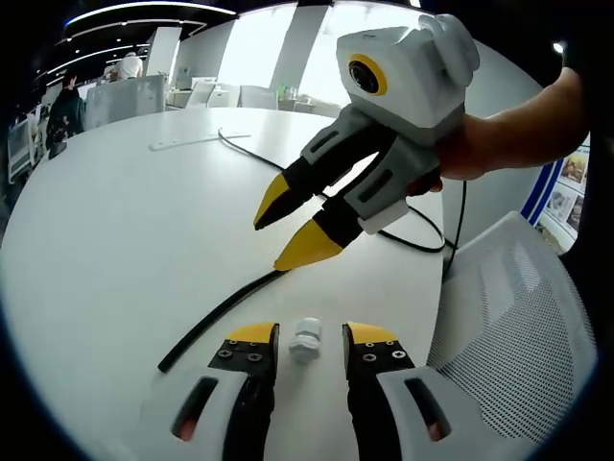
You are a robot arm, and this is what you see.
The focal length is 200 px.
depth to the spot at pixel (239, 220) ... 23 cm.
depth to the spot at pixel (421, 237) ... 34 cm.
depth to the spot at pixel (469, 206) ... 174 cm.
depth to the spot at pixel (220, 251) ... 19 cm.
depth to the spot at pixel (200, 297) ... 14 cm.
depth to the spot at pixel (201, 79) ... 230 cm.
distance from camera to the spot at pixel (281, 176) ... 16 cm.
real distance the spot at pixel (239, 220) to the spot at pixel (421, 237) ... 31 cm.
